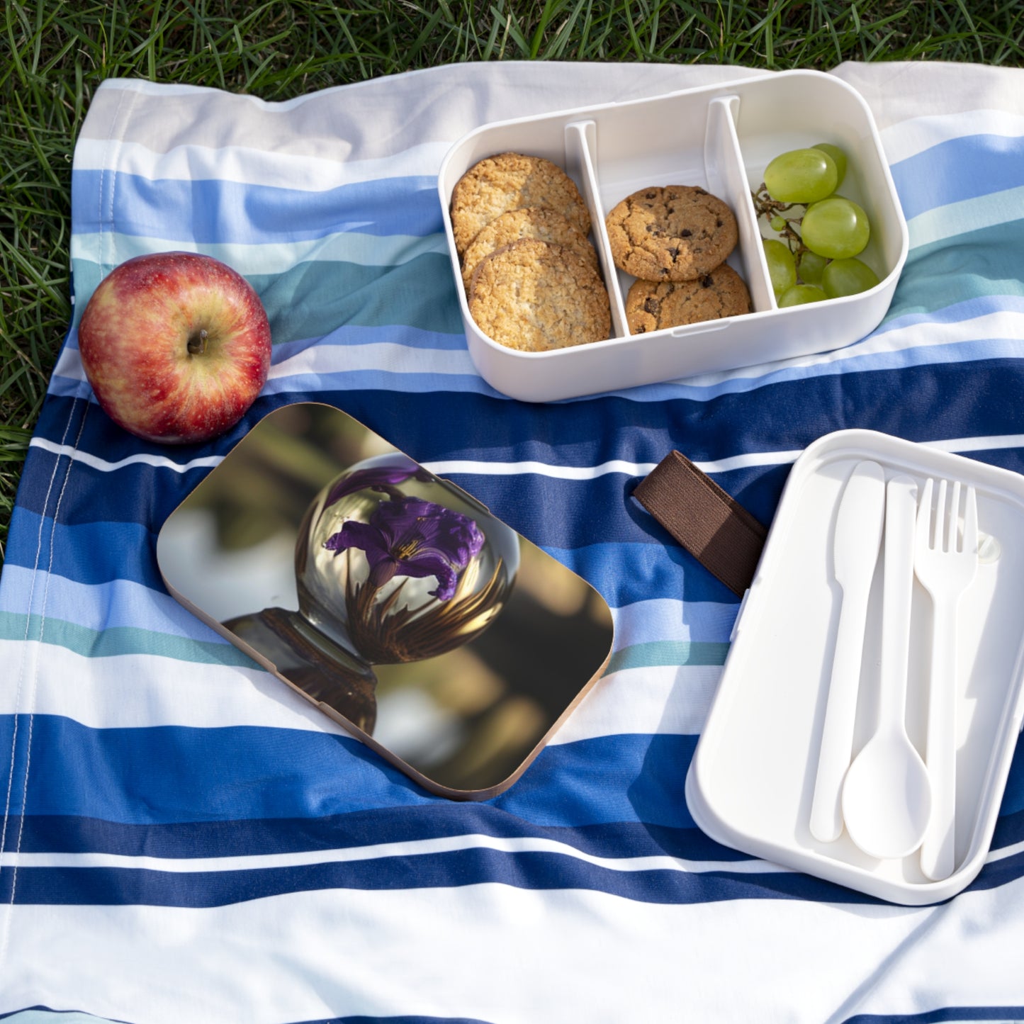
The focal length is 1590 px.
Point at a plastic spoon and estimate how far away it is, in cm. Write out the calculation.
Location: (889, 749)
Opposite edges: (883, 856), (901, 475)
Apparent span = √((901 − 883)² + (856 − 475)²) = 381 px
Real span ≈ 14.3 cm
Depth = focal length × real span ÷ apparent span = 1590 × 14.3 ÷ 381 = 59.7 cm
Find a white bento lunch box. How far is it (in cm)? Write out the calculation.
Location: (724, 169)
Opposite edges: (462, 300), (884, 161)
Apparent span = √((884 − 462)² + (300 − 161)²) = 444 px
Real span ≈ 18.5 cm
Depth = focal length × real span ÷ apparent span = 1590 × 18.5 ÷ 444 = 66.2 cm
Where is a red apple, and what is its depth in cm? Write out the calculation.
Location: (174, 346)
Opposite edges: (119, 266), (229, 426)
Apparent span = √((229 − 119)² + (426 − 266)²) = 194 px
Real span ≈ 7.9 cm
Depth = focal length × real span ÷ apparent span = 1590 × 7.9 ÷ 194 = 64.7 cm
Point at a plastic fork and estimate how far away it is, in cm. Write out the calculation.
Location: (944, 590)
Opposite edges: (938, 879), (944, 482)
Apparent span = √((944 − 938)² + (879 − 482)²) = 397 px
Real span ≈ 15.2 cm
Depth = focal length × real span ÷ apparent span = 1590 × 15.2 ÷ 397 = 60.9 cm
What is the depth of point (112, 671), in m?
0.642
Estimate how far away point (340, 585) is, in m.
0.644
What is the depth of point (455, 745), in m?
0.621
